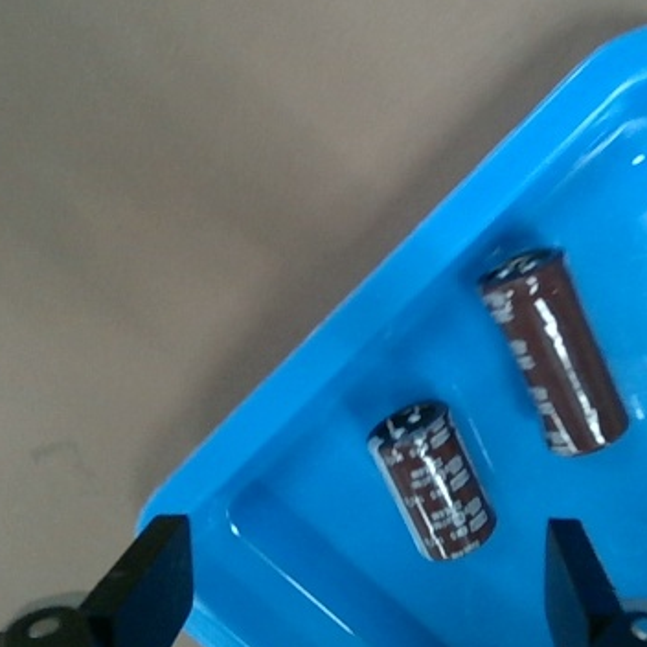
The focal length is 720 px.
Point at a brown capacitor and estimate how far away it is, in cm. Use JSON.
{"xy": [530, 296], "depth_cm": 21.0}
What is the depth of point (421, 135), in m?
0.229
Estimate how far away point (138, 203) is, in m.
0.244
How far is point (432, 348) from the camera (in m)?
0.246
